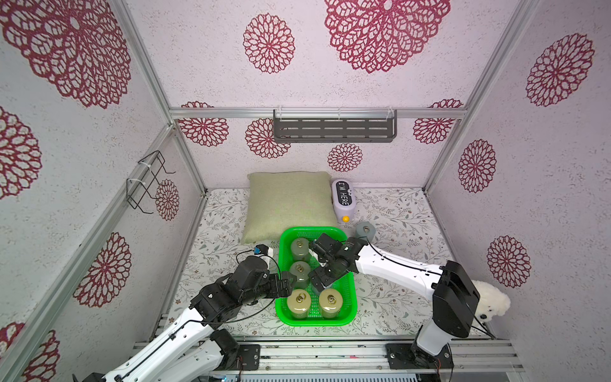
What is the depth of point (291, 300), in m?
0.785
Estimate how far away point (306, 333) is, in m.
0.808
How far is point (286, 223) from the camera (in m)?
0.959
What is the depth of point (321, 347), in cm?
78.7
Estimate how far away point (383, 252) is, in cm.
55.5
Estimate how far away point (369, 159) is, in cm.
116.1
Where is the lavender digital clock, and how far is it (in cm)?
(343, 192), 108.1 cm
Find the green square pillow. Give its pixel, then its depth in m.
(300, 199), 1.019 m
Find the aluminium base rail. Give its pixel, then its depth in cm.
(319, 353), 76.9 cm
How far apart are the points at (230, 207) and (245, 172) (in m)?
0.197
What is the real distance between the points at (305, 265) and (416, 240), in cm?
52.3
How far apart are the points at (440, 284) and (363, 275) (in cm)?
50.1
